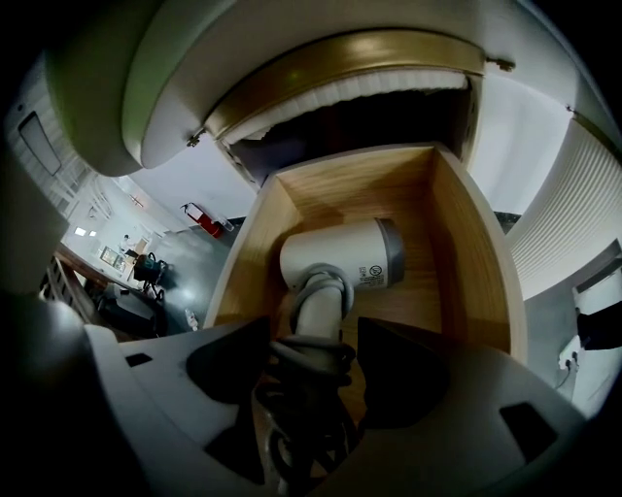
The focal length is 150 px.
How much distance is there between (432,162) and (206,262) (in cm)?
175.9

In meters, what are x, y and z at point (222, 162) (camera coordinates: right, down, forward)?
(-0.556, -0.539, 0.763)

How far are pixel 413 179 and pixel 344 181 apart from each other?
77mm

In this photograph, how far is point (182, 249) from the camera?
1.828 m

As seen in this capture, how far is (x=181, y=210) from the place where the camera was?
150.4 cm

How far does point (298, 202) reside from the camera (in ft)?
0.666

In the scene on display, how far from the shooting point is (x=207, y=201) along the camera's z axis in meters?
1.185

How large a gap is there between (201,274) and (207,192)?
2.650 feet

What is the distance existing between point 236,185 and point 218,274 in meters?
0.784

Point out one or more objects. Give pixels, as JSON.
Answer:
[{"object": "open wooden drawer", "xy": [466, 253]}, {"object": "grey cord", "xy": [292, 354]}, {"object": "white hair dryer", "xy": [335, 253]}]

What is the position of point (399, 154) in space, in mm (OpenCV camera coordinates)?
(87, -91, 115)

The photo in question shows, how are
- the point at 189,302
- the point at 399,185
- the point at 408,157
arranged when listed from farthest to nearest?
the point at 189,302 > the point at 399,185 > the point at 408,157

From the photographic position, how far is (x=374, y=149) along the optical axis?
122 mm

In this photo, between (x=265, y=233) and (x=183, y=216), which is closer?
(x=265, y=233)

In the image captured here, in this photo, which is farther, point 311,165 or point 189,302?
point 189,302

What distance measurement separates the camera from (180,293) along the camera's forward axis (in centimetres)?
126.7

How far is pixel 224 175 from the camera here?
85.3cm

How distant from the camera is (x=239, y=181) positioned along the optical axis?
34.55 inches
